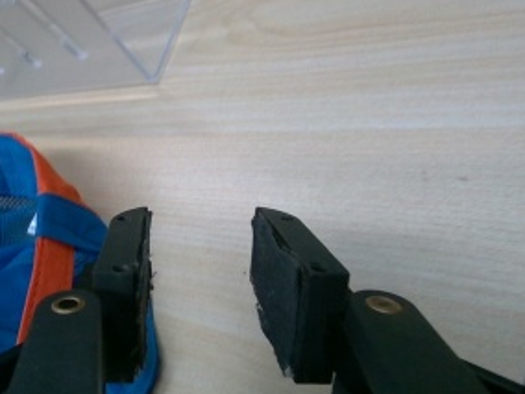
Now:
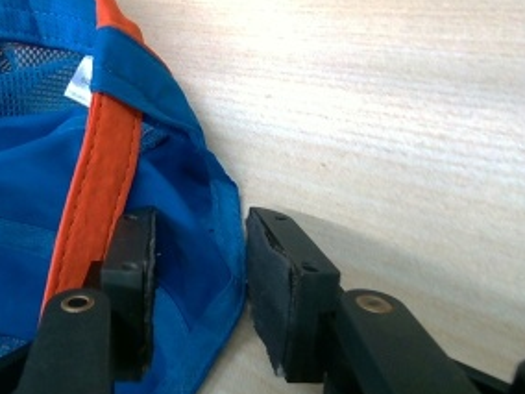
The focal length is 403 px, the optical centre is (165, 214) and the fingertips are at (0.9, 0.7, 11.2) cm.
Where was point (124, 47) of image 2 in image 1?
[58, 205]
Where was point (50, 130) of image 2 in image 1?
[9, 260]
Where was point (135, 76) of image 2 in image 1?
[67, 223]
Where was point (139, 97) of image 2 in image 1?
[71, 235]
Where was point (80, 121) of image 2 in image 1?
[30, 254]
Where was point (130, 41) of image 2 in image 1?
[62, 201]
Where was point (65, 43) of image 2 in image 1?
[27, 193]
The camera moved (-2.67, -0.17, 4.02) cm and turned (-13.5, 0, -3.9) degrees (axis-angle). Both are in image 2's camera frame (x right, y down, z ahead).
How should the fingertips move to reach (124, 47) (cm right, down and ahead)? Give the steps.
In image 1: (58, 205)
Lens distortion: small
Corrected for the turn = (58, 205) rotated by (13.5, 0, 3.9) degrees = (58, 100)
Parallax in x = 58 - 124 = -66 px
Pixels from centre = 58 - 165 = -107 px
Depth = (focal length * move right - pixels from centre * move ahead) / parallax = (403 * (-2.67) - (-107) * 4.02) / (-66) = (-1076.01 - (-430.14)) / (-66) = -645.87 / (-66) = 9.8 cm
Right of the camera = (x - centre x) * depth / focal length = (124 - 165) * 9.8 / 403 = -1.0 cm
Down from the camera = (y - centre y) * depth / focal length = (47 - 214) * 9.8 / 403 = -4.1 cm
From the fingertips = (right, down, depth) - fingertips = (-1.0, -4.1, 9.8) - (0.9, 0.7, 11.2) = (-1.9, -4.8, -1.4) cm
Between the fingers? no
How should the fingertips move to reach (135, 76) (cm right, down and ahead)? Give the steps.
In image 1: (67, 223)
Lens distortion: small
Corrected for the turn = (67, 223) rotated by (13.5, 0, 3.9) degrees = (67, 120)
Parallax in x = 67 - 135 = -68 px
Pixels from centre = 67 - 165 = -98 px
Depth = (focal length * move right - pixels from centre * move ahead) / parallax = (403 * (-2.67) - (-98) * 4.02) / (-68) = (-1076.01 - (-393.96)) / (-68) = -682.05 / (-68) = 10.0 cm
Right of the camera = (x - centre x) * depth / focal length = (135 - 165) * 10.0 / 403 = -0.7 cm
Down from the camera = (y - centre y) * depth / focal length = (76 - 214) * 10.0 / 403 = -3.4 cm
From the fingertips = (right, down, depth) - fingertips = (-0.7, -3.4, 10.0) - (0.9, 0.7, 11.2) = (-1.6, -4.1, -1.2) cm
Between the fingers? no
